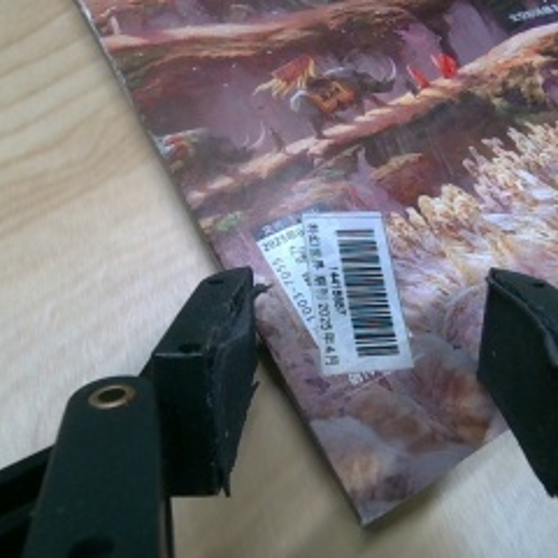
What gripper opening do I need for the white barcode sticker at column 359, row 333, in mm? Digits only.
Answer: 17
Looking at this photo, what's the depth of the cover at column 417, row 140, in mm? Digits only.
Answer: 134
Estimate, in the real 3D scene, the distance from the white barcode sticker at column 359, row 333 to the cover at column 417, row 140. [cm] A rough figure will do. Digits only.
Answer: 6
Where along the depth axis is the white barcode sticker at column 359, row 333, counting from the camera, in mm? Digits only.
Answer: 97
